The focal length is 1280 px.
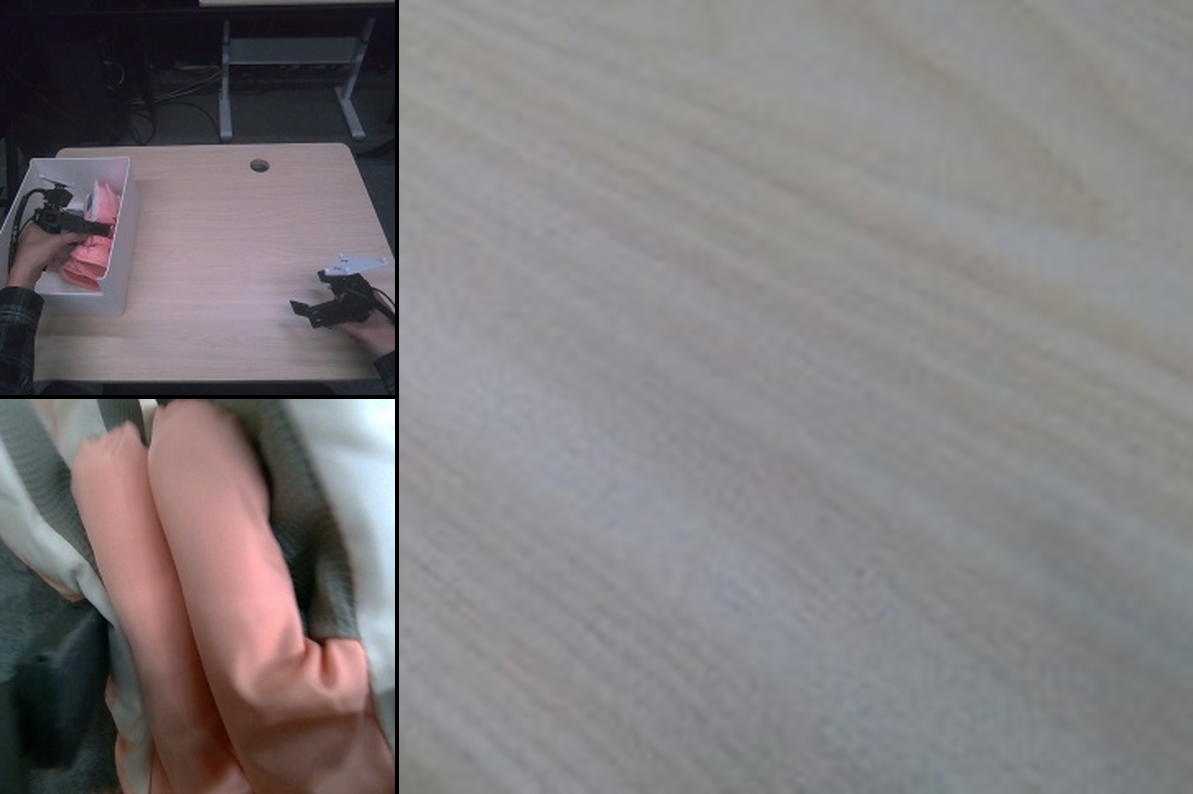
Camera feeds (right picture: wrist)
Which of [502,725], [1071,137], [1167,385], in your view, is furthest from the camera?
[1071,137]

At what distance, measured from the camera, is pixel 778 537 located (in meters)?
0.141

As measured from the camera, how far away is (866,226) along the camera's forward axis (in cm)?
16.6

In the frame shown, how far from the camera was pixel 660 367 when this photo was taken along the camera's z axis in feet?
0.498

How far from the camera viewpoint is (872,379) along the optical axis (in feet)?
0.503

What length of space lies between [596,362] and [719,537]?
2.7 centimetres

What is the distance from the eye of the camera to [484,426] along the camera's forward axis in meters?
0.144

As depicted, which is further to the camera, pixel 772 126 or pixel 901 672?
pixel 772 126

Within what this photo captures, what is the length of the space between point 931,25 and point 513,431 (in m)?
0.085

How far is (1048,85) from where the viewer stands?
18.2 cm

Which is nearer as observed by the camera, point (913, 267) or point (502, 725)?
point (502, 725)

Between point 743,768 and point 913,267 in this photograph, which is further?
point 913,267

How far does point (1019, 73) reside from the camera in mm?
184

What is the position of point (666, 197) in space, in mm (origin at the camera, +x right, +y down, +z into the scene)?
(-17, -26, 167)

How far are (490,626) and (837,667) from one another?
3.6cm

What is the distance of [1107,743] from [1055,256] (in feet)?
0.201

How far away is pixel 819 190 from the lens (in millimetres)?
169

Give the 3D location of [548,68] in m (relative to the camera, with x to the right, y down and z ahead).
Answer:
(-0.035, -0.046, 0.178)

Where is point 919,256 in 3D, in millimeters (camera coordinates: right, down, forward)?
(14, -17, 164)

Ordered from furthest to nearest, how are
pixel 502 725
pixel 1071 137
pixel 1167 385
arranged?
pixel 1071 137 → pixel 1167 385 → pixel 502 725

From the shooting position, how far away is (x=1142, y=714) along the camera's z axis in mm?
134
